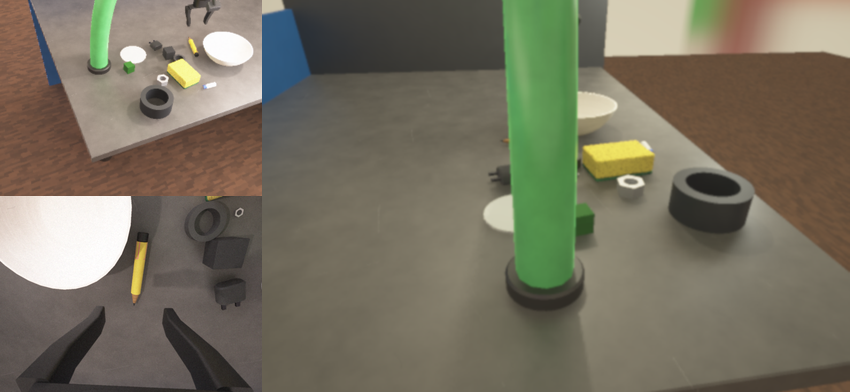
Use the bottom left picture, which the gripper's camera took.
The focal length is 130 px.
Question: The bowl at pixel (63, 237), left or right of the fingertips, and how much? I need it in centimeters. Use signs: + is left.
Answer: 11.2

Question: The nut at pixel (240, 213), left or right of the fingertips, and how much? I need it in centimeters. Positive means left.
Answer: -14.1

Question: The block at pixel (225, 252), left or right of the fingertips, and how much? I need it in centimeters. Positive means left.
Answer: -11.7

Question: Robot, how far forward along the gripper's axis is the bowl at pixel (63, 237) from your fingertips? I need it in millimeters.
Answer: 101

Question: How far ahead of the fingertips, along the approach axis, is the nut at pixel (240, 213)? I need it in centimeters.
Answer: 9.3

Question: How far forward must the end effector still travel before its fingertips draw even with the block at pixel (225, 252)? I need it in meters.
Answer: 0.062

